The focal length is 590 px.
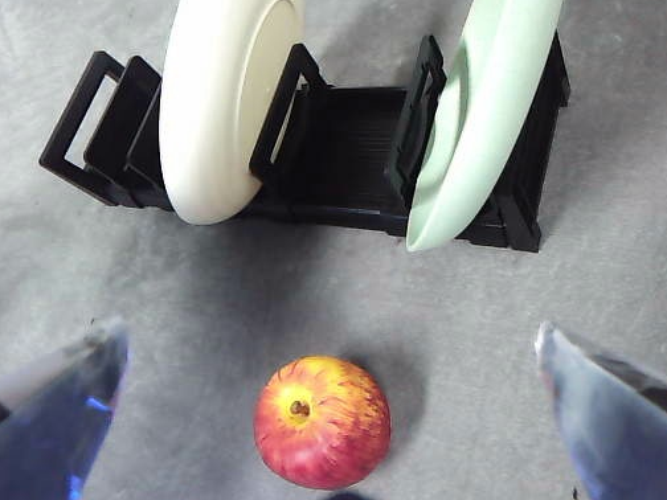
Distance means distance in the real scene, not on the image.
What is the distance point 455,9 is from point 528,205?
0.710ft

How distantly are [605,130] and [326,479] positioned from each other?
26.9cm

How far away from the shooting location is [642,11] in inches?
15.52

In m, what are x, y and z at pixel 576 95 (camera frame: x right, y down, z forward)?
(0.161, -0.103, 0.393)

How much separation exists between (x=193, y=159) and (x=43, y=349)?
291 mm

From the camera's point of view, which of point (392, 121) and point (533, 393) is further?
point (392, 121)

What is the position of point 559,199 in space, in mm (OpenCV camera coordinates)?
(141, -32, 372)

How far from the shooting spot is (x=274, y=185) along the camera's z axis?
1.388 feet

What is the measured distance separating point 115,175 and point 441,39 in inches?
11.51

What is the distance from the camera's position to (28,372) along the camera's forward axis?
104 millimetres

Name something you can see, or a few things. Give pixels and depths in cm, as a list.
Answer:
- cream-white plate (228, 68): 31.9 cm
- green plate (492, 68): 22.6 cm

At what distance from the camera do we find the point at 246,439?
403mm

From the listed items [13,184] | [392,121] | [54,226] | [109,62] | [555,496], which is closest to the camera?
[555,496]

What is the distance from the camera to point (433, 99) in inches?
15.88

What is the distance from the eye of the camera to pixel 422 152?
0.404 metres

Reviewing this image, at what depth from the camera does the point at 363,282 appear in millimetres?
411

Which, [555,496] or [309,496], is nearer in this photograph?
[555,496]

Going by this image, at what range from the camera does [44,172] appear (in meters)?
0.628
